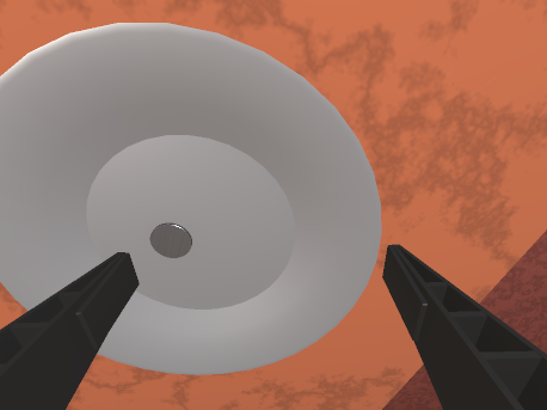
Question: camera to the point at (x=485, y=72) distance pls
Answer: 0.128 meters

Question: Less than 0.08 meters from the camera: is that where the plate @ (x=191, y=163) is?
Answer: No

Question: Give me the direct distance from the point at (x=335, y=255) to the coin @ (x=171, y=240).
Answer: 0.091 meters

Question: how far between the point at (x=335, y=222) and the plate @ (x=191, y=163)
Answer: 0.079 meters

Question: For this image, determine the depth of the coin @ (x=171, y=240).
Answer: 0.159 meters

Question: What distance separates the point at (x=69, y=227) from the camera?
Answer: 0.153 meters

Question: Estimate depth: the point at (x=23, y=259).
Answer: 0.150 meters

